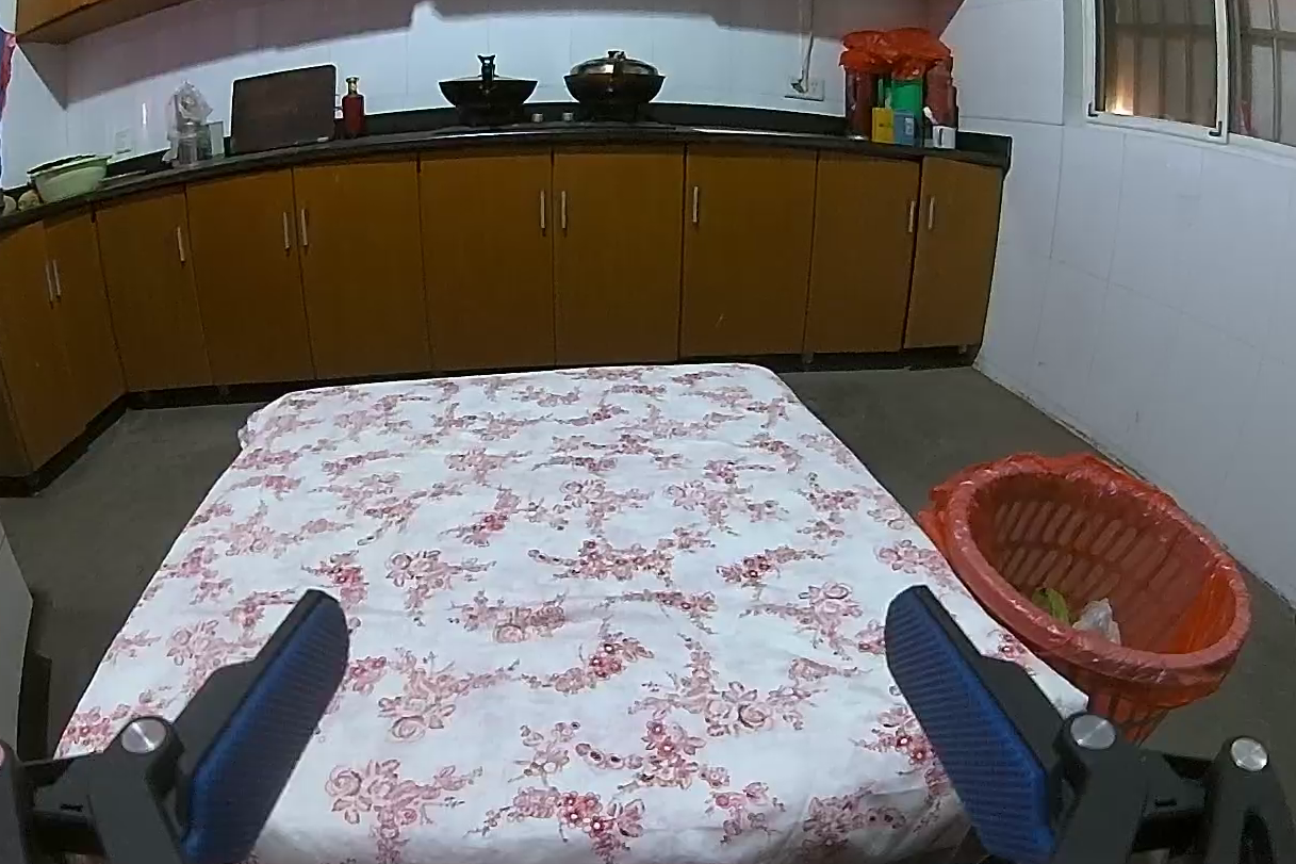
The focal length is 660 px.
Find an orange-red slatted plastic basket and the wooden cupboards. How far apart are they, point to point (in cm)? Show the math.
Orange-red slatted plastic basket: pixel (1157, 574), depth ≈ 44.1 cm
Wooden cupboards: pixel (518, 255), depth ≈ 182.8 cm
Difference across the image ≈ 99.9 cm
Depth difference = 182.8 - 44.1 = 138.7 cm
Distance = √(difference across the image² + depth difference²) = √(99.9² + 138.7²) = 170.9 cm
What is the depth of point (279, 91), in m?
1.924
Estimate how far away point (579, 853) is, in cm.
23.1
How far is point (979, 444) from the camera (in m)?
1.667
